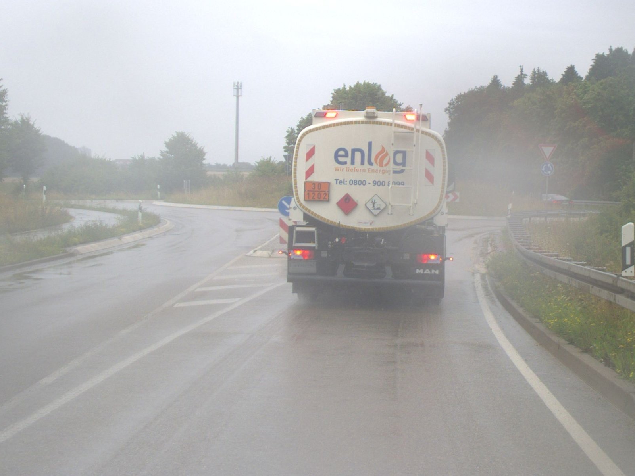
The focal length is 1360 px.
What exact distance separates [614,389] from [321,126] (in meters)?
10.3

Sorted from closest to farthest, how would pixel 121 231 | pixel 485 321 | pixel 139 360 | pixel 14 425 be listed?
pixel 14 425, pixel 139 360, pixel 485 321, pixel 121 231

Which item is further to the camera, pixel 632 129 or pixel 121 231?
pixel 121 231

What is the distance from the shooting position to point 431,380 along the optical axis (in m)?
20.4

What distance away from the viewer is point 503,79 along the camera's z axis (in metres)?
20.3

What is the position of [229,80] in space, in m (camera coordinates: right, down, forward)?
(-1.33, -2.38, 20.68)

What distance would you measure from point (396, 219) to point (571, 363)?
7.07 metres

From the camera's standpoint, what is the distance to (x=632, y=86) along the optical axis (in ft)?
45.3

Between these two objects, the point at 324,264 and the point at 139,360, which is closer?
the point at 139,360

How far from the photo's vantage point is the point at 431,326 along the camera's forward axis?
2044cm

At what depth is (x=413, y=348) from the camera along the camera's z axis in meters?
20.4

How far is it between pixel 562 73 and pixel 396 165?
111 inches

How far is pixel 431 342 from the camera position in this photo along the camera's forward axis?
2046 centimetres

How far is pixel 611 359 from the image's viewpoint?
1289cm

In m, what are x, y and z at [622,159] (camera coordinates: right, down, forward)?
(3.11, -0.79, 13.83)

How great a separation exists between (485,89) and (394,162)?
1744mm

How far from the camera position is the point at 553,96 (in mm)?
20278

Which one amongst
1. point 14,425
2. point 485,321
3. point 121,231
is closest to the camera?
point 14,425

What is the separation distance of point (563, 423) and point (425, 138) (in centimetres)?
1104

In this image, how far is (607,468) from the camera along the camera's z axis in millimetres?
8202

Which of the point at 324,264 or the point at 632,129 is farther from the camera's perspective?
the point at 324,264

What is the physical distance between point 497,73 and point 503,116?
0.64m

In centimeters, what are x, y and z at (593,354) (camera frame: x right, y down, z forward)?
(281, 118, 1381)
